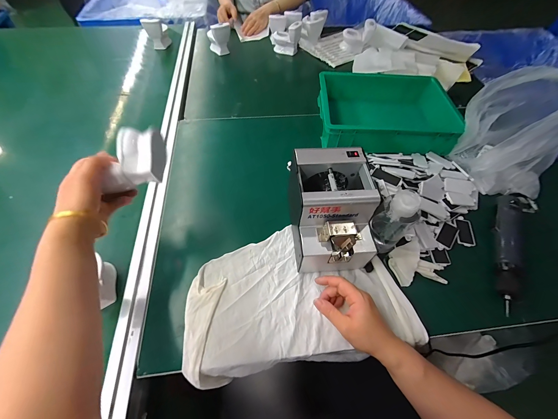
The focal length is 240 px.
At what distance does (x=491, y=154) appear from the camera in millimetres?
530

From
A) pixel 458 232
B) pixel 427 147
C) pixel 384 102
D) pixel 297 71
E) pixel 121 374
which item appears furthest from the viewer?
pixel 297 71

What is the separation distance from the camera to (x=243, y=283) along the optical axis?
17.31 inches

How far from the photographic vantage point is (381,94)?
2.410 ft

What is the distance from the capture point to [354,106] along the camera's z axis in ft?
2.434

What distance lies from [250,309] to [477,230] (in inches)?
19.07

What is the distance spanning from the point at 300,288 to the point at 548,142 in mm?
584

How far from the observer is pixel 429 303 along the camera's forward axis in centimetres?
43.7

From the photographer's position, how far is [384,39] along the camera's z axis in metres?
0.863

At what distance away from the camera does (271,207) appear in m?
0.687

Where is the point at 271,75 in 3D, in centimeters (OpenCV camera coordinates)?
(-3.0, -52.0, 94.5)

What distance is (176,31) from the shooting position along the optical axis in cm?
100.8

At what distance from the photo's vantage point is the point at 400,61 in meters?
0.800

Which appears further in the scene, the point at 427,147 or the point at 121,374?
the point at 427,147

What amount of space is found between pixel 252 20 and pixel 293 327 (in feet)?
3.639

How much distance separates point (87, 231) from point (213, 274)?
0.206m

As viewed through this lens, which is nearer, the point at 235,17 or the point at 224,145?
the point at 224,145

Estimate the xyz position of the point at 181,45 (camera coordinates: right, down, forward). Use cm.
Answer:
(-36.6, -61.3, 91.1)

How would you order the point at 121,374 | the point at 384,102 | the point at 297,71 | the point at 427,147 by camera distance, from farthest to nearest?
the point at 297,71
the point at 384,102
the point at 427,147
the point at 121,374

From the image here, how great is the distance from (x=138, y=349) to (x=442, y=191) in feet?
2.144

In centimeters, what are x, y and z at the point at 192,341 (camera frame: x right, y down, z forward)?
(-13.6, 20.7, 38.2)

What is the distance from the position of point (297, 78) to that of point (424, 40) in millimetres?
516

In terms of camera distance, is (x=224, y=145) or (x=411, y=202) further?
(x=224, y=145)
